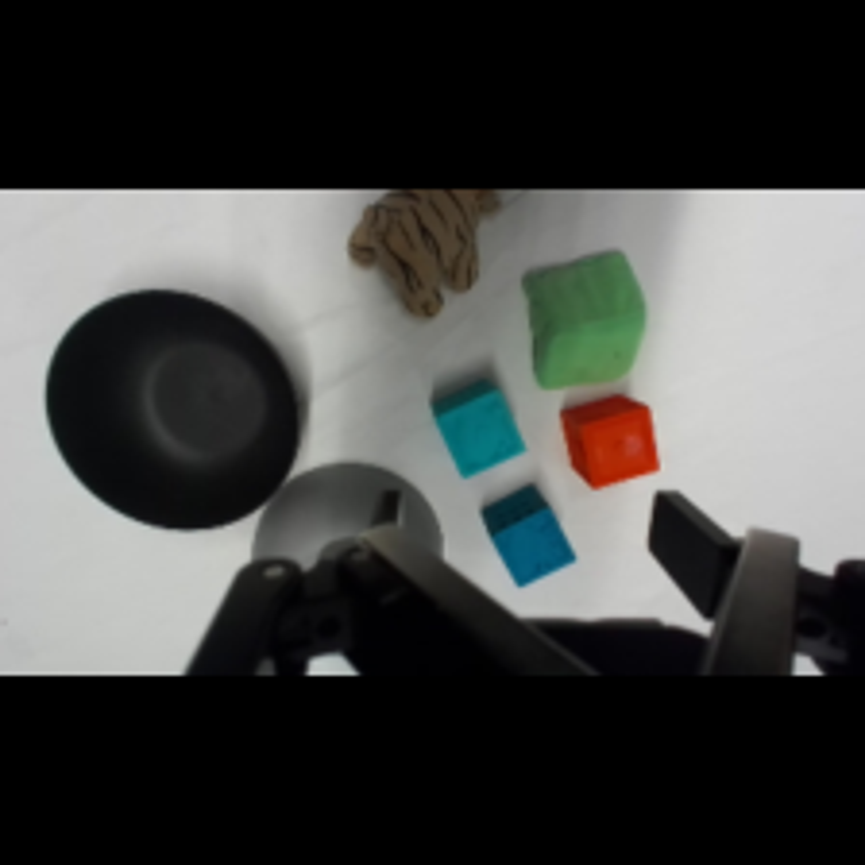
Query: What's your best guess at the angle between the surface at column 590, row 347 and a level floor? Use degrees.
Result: 32°
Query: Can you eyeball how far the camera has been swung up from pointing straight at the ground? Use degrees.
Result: 14°
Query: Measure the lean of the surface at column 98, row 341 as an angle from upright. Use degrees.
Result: 24°
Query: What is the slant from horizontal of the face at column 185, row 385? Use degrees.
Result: 1°
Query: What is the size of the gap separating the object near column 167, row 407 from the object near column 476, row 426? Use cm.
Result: 11 centimeters
